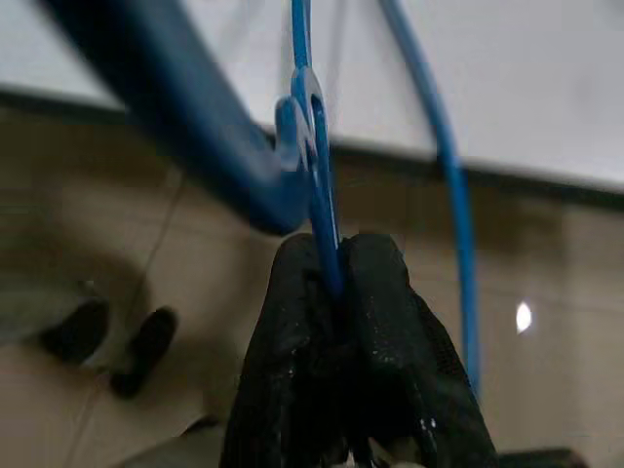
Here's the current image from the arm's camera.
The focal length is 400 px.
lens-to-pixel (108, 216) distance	855 mm
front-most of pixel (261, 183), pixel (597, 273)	pixel (261, 183)
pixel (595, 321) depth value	853 mm
